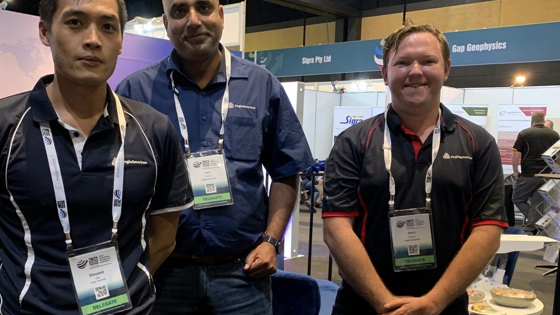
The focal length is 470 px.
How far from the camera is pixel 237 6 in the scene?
527cm

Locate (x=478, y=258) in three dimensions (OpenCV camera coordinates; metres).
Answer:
(0.60, 0.30, 1.43)

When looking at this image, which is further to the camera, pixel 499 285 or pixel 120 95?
pixel 499 285

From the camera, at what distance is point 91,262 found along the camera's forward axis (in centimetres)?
99

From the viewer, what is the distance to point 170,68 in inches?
58.2

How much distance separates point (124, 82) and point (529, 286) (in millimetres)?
4641

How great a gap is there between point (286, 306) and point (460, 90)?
7.32m

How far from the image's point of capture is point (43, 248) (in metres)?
0.96

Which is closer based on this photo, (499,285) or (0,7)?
(499,285)

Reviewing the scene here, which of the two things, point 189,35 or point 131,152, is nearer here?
point 131,152

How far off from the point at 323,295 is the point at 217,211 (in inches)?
63.2

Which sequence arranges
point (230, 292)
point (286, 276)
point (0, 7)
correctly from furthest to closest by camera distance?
point (0, 7)
point (286, 276)
point (230, 292)

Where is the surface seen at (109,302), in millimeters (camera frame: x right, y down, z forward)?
(-373, 317, 1010)

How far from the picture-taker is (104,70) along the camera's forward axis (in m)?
1.06

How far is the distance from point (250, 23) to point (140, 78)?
465 inches

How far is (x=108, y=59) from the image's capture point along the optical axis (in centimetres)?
107

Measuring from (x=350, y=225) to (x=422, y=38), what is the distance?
0.62 metres

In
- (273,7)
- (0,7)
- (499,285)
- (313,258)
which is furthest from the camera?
(273,7)

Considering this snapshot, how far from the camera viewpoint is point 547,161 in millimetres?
5749

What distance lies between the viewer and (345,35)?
1112 centimetres

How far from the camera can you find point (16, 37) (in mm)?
4278

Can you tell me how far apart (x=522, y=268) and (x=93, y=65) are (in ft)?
18.4

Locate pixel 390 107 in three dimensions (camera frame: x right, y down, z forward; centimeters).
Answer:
(37, -17, 158)
